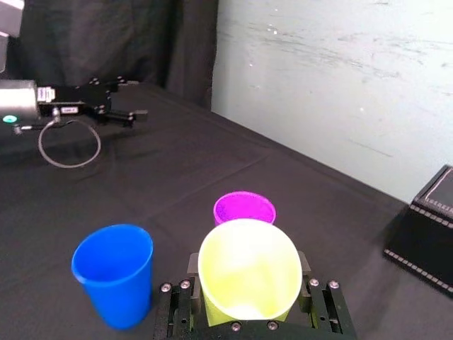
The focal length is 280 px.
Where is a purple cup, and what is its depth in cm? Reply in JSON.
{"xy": [238, 205], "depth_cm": 32.1}
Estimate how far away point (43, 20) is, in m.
0.698
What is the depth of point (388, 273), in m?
0.335
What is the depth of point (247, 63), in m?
0.941
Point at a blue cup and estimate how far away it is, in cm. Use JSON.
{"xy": [112, 261], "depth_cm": 27.1}
